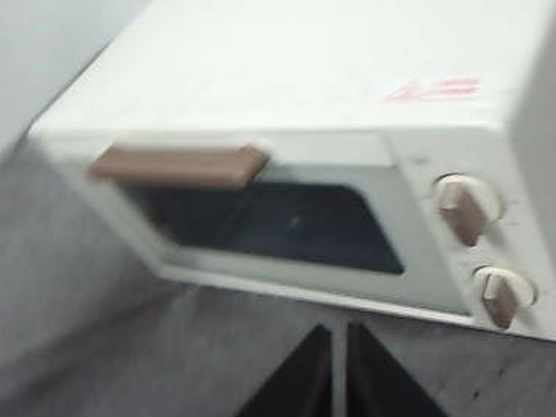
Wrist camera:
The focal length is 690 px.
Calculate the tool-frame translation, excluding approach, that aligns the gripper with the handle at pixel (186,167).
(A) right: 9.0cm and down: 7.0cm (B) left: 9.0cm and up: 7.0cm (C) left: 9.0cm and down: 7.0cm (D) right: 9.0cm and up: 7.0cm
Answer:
C
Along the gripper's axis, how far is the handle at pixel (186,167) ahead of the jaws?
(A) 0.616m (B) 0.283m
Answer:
B
